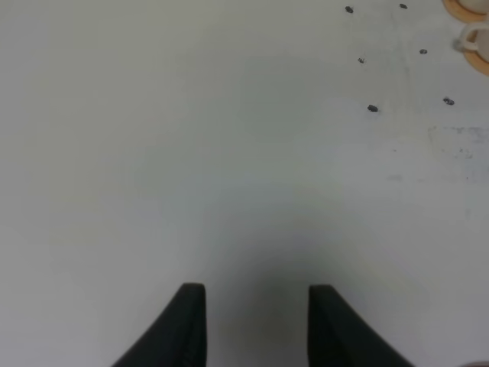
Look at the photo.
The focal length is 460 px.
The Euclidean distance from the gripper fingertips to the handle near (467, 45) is 41.8 cm.
